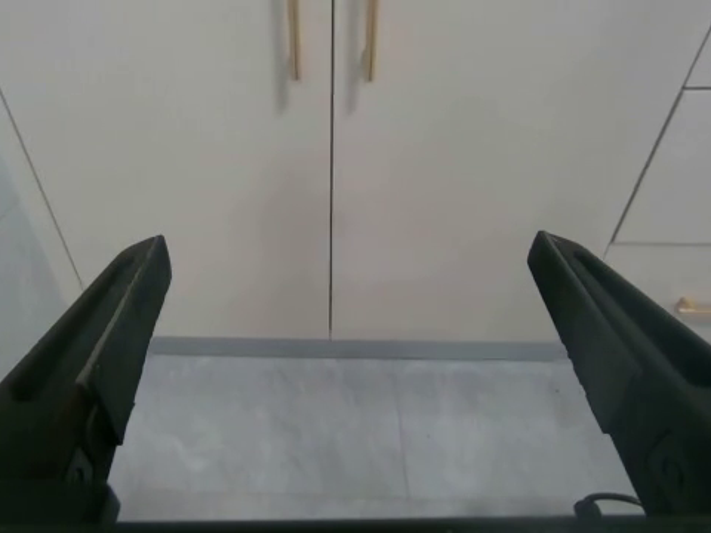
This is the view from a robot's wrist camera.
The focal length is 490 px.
The point at (376, 22) or the double cabinet doors located at (334, 165): which one is farther away from the camera?
Answer:
The double cabinet doors located at (334, 165)
camera distance: the point at (108, 30) less than the point at (255, 477)?
Answer:
Yes
How far from the camera would you say the point at (114, 49) is?
Answer:
~0.527 m
Looking at this photo, what's the depth of the point at (163, 114)?
Answer:
~0.576 m
Is the point at (123, 176) at less than 0.42 m from the camera?
Answer:
No
distance the double cabinet doors located at (334, 165) and the point at (376, 22)
Answer:
~0.176 m
Along the viewing direction, how far away is the point at (295, 49)?
Answer:
~0.531 m
